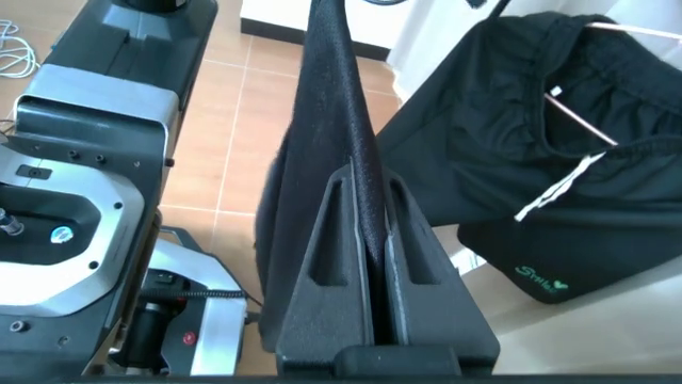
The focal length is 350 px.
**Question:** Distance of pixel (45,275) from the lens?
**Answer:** Roughly 29.4 cm from the viewpoint.

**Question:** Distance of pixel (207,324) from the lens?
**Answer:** Roughly 99.2 cm from the viewpoint.

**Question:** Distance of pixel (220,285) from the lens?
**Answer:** Roughly 107.1 cm from the viewpoint.

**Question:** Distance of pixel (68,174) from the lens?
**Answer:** Roughly 34.3 cm from the viewpoint.

